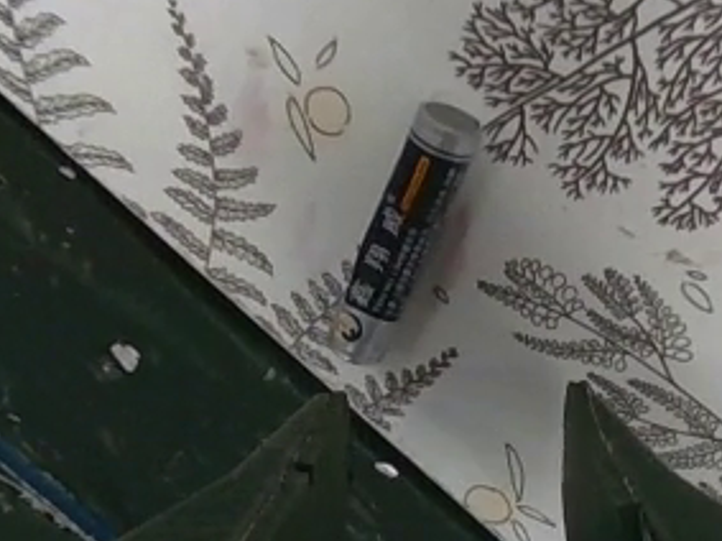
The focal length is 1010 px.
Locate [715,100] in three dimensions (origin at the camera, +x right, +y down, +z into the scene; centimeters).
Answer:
(4.8, -2.3, 13.3)

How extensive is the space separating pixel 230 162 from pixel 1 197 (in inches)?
1.88

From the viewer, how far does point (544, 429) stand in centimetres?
16.3

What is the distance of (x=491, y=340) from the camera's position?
15.9 cm

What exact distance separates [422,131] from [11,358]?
10.0cm

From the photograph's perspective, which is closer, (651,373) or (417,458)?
(651,373)

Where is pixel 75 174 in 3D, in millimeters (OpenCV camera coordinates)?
(-48, -16, 176)

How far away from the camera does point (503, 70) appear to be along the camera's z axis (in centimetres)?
14.0

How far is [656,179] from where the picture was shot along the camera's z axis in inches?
5.50

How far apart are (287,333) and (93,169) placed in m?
0.041

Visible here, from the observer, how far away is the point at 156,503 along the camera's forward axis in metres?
0.201

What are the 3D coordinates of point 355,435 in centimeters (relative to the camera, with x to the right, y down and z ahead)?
(-0.1, 2.9, 18.0)

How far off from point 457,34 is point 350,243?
3.8cm

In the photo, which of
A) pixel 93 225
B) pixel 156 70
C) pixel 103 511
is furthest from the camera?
pixel 103 511

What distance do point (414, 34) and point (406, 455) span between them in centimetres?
7.3

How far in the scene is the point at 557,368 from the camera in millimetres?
157

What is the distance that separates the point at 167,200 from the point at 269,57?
31mm

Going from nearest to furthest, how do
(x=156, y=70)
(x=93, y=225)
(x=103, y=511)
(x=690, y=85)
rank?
(x=690, y=85) → (x=156, y=70) → (x=93, y=225) → (x=103, y=511)

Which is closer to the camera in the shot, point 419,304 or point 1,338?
point 419,304

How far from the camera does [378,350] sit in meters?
0.162

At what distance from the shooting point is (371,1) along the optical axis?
0.468ft

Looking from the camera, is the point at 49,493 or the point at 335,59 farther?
the point at 49,493

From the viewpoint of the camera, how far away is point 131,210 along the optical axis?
176 mm
